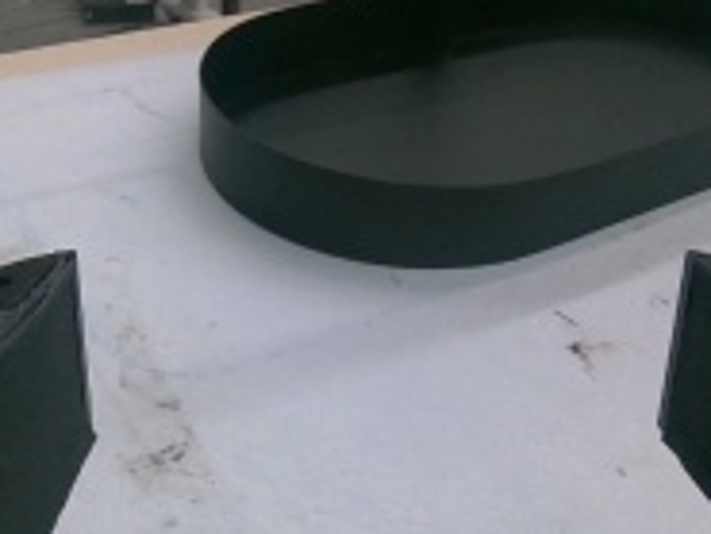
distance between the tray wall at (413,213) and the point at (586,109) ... 16 centimetres
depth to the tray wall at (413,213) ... 26 centimetres
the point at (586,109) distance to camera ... 38 centimetres
